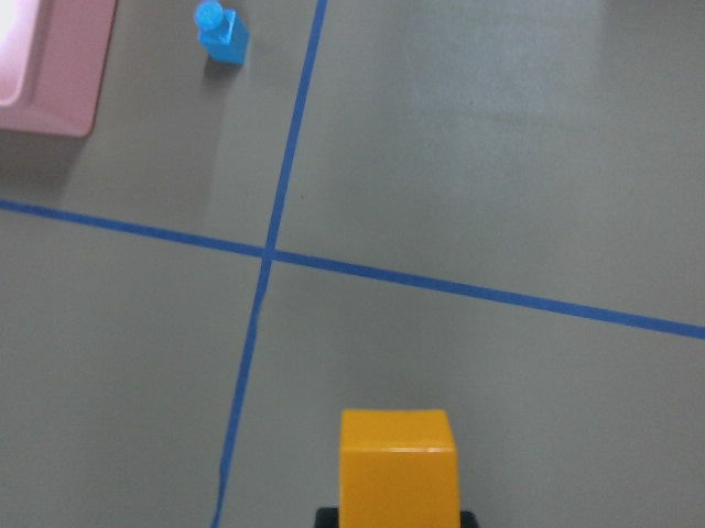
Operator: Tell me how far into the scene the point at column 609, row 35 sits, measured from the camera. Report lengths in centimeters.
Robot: That's 44.2 cm.
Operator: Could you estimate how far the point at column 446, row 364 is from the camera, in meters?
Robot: The camera is 0.438 m from the point at column 446, row 364.
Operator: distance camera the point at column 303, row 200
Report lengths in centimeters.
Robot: I'd say 46.9 cm.
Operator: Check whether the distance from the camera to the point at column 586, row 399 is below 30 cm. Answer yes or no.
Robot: no
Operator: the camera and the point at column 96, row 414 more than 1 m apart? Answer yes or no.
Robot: no
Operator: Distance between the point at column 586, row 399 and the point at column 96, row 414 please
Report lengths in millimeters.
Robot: It's about 440 mm.
